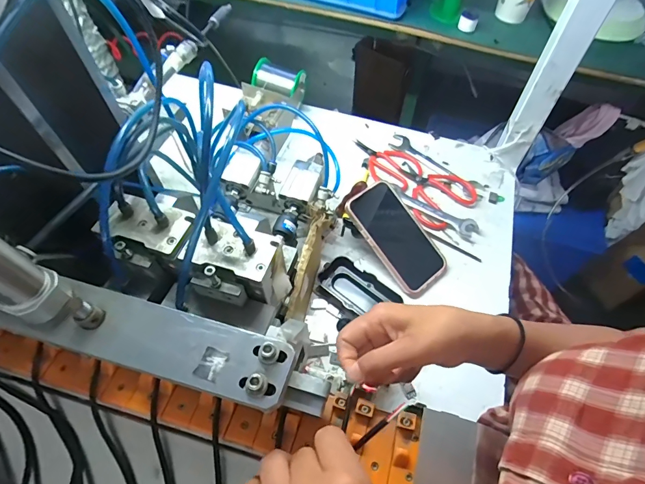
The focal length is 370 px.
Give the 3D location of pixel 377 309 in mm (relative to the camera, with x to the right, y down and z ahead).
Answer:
(47, 56, 307)

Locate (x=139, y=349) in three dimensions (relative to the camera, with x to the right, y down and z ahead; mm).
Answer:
(-111, 66, 243)

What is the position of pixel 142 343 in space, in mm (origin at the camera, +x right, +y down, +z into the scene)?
(-110, 63, 245)

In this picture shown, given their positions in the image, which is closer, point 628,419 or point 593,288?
point 628,419

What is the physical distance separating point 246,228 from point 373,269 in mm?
242

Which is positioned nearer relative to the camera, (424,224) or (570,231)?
(424,224)

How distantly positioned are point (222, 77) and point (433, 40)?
2.622 feet

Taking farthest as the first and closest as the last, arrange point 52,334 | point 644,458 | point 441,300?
point 441,300 > point 52,334 > point 644,458

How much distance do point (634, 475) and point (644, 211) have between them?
0.884 meters

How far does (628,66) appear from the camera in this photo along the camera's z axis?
548mm

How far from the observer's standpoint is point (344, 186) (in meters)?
0.594

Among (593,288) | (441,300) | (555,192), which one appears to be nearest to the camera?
(441,300)

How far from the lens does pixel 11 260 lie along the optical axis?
0.219 m

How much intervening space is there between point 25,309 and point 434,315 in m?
0.268

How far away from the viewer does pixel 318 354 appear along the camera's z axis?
44.2cm

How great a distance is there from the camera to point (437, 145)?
63.2 cm

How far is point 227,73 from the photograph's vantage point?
1.198 meters

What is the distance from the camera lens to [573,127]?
791 mm

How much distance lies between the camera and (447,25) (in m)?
0.583

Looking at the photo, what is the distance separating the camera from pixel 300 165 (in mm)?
468

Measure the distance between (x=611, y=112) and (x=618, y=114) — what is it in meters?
0.013

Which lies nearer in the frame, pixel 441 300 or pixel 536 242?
pixel 441 300

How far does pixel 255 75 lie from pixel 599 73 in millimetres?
538
